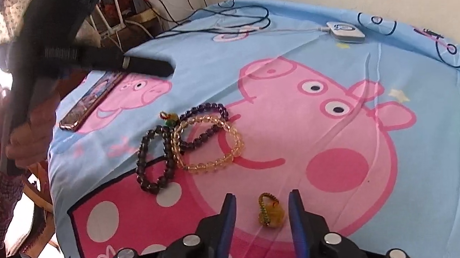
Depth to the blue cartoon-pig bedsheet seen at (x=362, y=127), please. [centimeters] 18 cm
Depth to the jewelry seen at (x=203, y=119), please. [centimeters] 21 cm
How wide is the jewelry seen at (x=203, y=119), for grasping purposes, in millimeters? 61 mm
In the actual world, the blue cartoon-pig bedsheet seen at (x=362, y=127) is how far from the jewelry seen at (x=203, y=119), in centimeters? 15 cm
